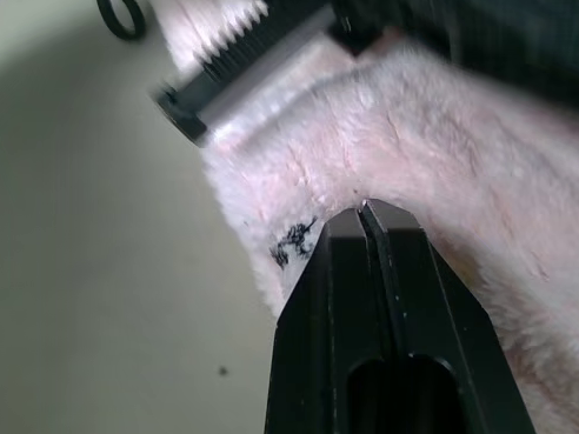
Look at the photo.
the towel near (511,195) depth value:
8.6 centimeters
range delta the surface at (403,109) minus the surface at (441,5):
3.1 centimeters
nearest to cam (the surface at (287,353)|the surface at (367,205)):
The surface at (287,353)
